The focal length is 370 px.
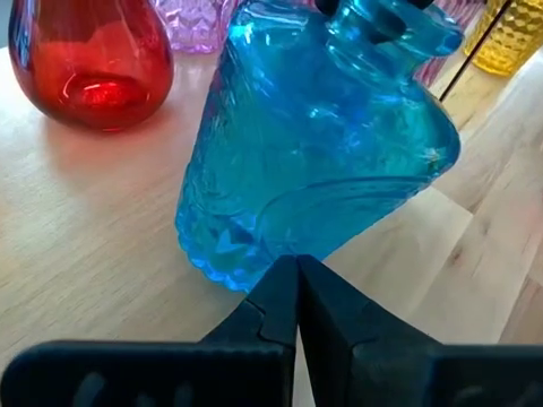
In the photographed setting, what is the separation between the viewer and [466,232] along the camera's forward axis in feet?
0.793

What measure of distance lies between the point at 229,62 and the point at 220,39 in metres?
0.134

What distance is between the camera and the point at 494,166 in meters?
0.289

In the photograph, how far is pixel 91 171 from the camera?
0.158 m

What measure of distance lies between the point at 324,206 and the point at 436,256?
0.158 m

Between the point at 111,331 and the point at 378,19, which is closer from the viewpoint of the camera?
the point at 378,19

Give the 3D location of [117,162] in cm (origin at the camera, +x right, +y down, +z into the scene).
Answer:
(-7.0, -1.9, 16.4)

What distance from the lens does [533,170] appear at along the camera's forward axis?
0.971 ft

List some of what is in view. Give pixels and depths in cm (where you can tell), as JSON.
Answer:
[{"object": "round red glass vase", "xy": [93, 59]}, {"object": "tilted cyan vase", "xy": [316, 147], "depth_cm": 8.8}]

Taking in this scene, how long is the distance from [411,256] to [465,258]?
0.037 meters

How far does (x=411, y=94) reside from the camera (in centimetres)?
8.5

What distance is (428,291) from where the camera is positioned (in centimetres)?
20.9

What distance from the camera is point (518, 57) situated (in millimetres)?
363

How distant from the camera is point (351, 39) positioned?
0.278 feet

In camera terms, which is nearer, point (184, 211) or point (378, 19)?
point (378, 19)

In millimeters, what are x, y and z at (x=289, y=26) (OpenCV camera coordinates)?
(4, -42, 86)

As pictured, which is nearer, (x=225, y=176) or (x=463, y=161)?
(x=225, y=176)

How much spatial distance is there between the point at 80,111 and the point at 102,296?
0.253ft
